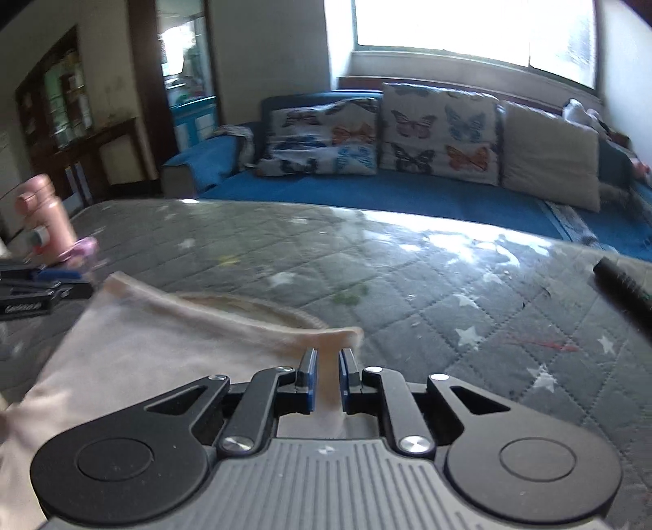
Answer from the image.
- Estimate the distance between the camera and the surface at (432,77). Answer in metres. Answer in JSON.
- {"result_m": 1.73}
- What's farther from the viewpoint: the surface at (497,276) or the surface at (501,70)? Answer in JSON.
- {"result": "surface at (501,70)"}
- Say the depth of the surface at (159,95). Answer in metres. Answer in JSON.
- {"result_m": 1.95}
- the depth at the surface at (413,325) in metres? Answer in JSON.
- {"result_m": 0.23}
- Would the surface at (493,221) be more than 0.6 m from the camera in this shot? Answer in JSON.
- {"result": true}
